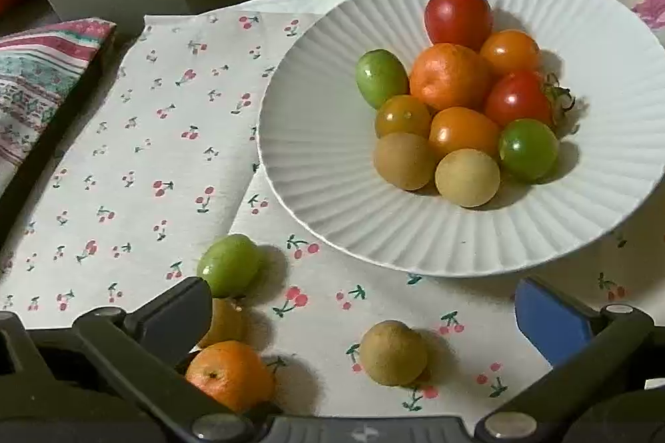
The brown fruit is approximately 3 centimeters in width.
